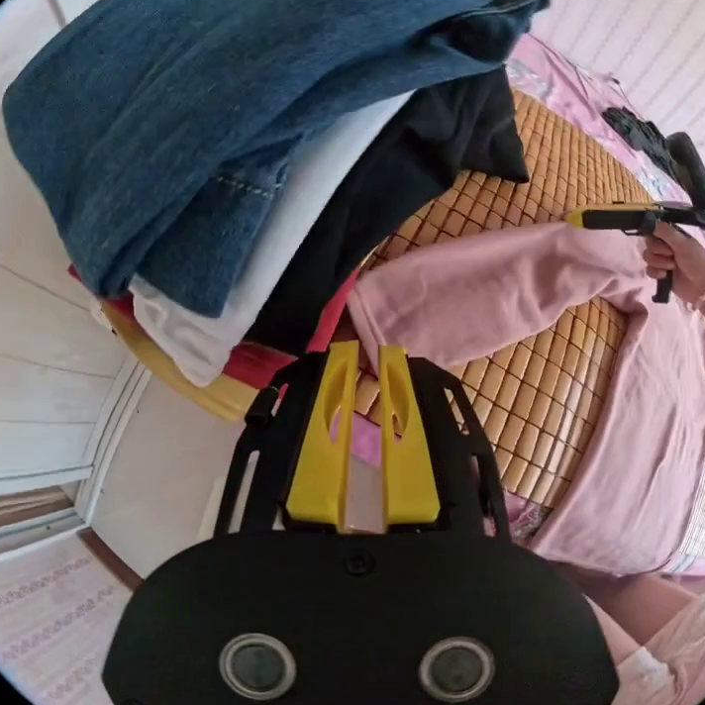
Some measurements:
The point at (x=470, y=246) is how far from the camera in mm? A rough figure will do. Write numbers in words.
three hundred thirty-four millimetres
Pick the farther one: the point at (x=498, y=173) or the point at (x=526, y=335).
the point at (x=498, y=173)
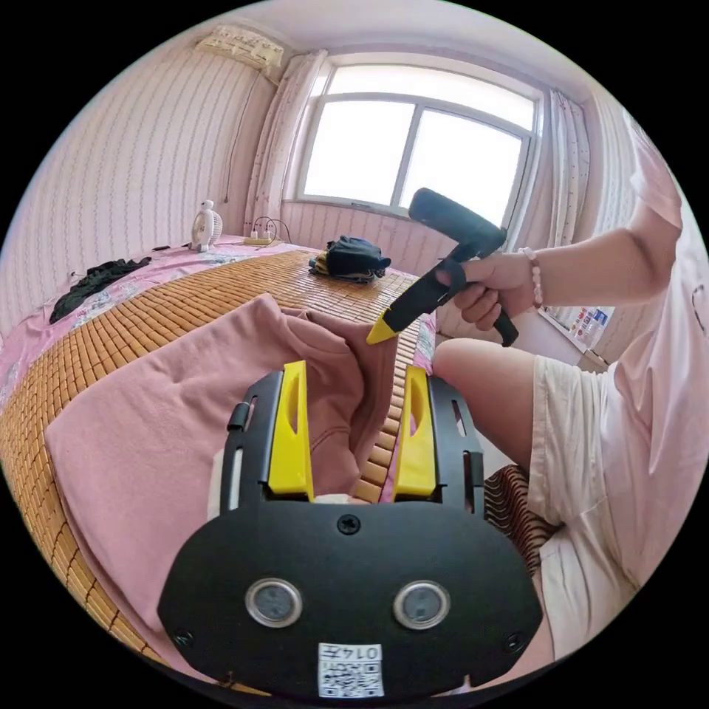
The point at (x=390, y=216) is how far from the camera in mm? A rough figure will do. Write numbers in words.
one thousand seven hundred forty millimetres
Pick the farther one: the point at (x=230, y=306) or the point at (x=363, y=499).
the point at (x=230, y=306)
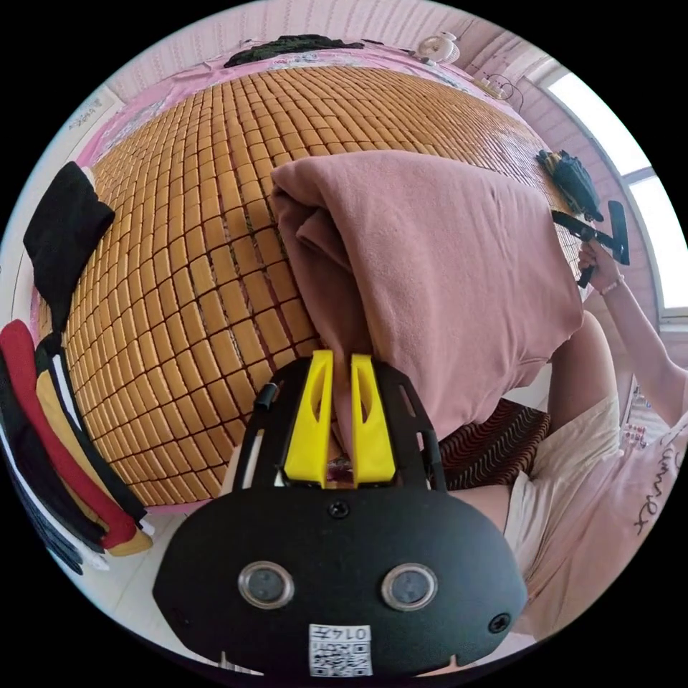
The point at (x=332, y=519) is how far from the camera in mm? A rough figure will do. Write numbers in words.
forty-three millimetres
